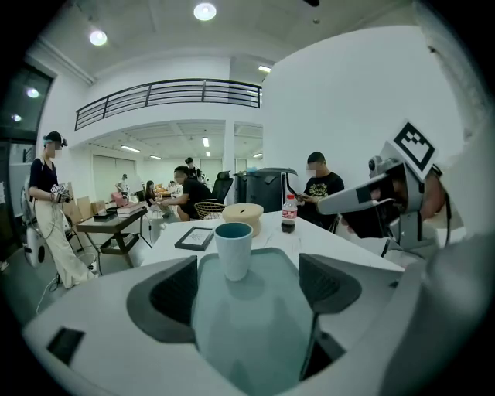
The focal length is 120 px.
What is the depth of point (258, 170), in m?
1.371
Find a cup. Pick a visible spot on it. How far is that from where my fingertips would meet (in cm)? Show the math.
Where the fingertips would meet: at (256, 252), depth ~ 11.0 cm
Cup: at (233, 249), depth ~ 20.5 cm
Ahead = object depth - fingertip depth = 20.5 - 11.0 = 9.5 cm
Right of the fingertips ~ -3.4 cm
Down from the fingertips ~ 4.0 cm
Total distance = sqrt(ahead**2 + right**2 + down**2) = sqrt(9.5**2 + (-3.4)**2 + 4.0**2) = 10.9 cm
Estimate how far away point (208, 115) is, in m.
2.319
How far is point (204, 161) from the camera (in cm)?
516.2
